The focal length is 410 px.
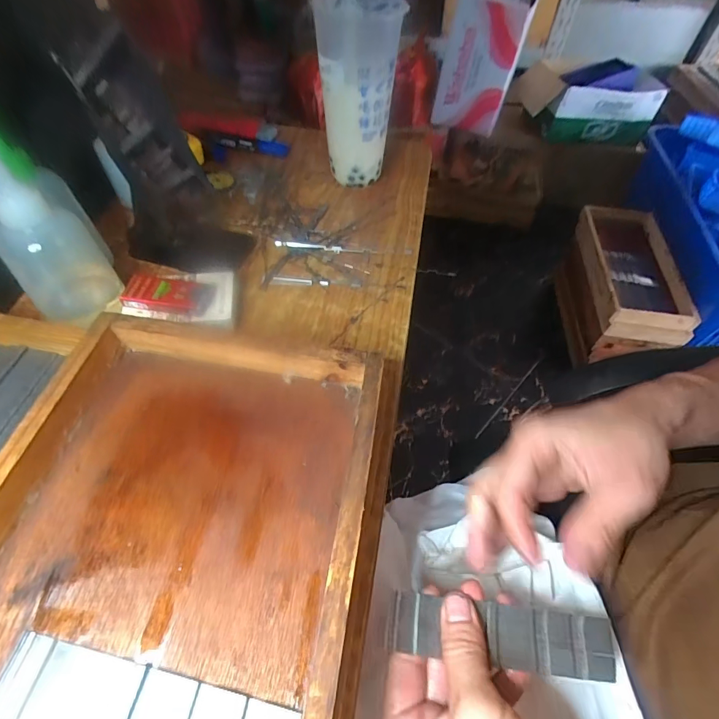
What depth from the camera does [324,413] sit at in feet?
0.90

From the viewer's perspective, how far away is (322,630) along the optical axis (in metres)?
0.18

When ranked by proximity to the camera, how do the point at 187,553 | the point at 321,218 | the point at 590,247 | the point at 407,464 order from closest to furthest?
the point at 187,553, the point at 321,218, the point at 407,464, the point at 590,247

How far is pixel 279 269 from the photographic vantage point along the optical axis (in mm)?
408

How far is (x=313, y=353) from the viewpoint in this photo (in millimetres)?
272

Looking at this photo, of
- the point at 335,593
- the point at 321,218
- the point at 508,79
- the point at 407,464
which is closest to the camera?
the point at 335,593

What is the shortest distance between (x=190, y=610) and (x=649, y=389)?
311mm

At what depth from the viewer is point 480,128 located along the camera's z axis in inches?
64.25

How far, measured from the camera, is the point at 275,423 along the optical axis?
10.65 inches

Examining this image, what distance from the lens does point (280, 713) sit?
0.18 m

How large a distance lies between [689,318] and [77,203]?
1250 millimetres

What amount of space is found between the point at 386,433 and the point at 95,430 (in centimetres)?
18.9

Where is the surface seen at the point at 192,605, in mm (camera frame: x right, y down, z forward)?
(-84, 124, 208)

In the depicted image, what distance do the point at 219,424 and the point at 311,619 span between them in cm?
12.6

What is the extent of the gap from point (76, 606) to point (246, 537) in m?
0.09

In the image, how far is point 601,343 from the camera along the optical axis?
1111 mm

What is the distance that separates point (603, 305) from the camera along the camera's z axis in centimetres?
109.8

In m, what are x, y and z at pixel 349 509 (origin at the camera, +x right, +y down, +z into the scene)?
(-0.005, 0.077, 0.213)

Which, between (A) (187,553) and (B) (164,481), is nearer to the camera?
(A) (187,553)

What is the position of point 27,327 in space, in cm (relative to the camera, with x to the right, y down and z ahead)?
(-25.3, -2.4, 31.5)

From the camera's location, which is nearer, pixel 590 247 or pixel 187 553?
pixel 187 553

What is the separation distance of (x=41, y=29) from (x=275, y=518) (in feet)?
1.47

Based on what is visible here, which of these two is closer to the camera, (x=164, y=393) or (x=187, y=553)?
(x=187, y=553)
